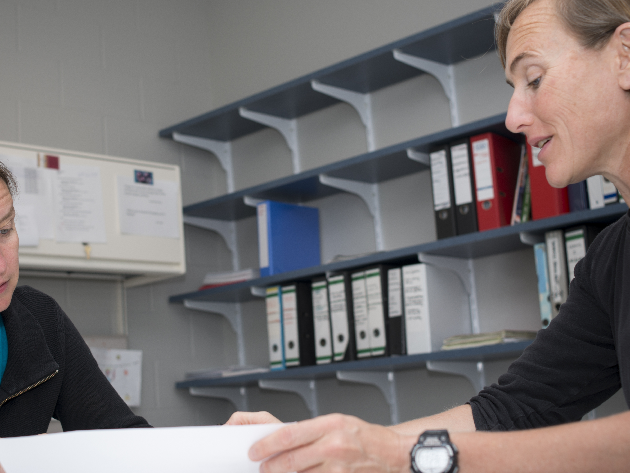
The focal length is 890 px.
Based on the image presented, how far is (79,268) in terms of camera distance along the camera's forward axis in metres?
3.01

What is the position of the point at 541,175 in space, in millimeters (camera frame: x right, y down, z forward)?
(633, -171, 2536)

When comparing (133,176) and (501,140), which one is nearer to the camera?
(501,140)

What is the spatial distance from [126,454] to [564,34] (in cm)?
78

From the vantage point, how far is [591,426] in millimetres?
863

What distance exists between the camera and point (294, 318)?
3.15 metres

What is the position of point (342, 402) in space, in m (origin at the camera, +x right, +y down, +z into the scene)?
(0.10, 0.62, 3.34)

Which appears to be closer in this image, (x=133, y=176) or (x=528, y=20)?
(x=528, y=20)

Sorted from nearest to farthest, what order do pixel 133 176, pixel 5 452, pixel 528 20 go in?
pixel 5 452 → pixel 528 20 → pixel 133 176

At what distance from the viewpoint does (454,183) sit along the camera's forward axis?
109 inches

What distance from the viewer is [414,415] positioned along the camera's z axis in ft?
10.3

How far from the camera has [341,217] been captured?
11.3 ft

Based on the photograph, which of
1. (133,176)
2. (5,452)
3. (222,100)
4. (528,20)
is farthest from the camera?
(222,100)

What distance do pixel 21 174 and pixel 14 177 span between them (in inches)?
14.5

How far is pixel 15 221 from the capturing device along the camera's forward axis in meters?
2.69

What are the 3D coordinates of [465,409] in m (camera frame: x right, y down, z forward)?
(0.21, 0.24, 1.24)

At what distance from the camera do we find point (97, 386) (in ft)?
5.60

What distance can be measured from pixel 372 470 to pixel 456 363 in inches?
78.5

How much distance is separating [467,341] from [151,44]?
2008mm

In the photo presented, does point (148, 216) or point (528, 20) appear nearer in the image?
point (528, 20)

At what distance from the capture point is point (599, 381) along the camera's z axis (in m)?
1.27

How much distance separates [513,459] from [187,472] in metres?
0.33

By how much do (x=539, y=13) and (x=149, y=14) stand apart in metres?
2.87
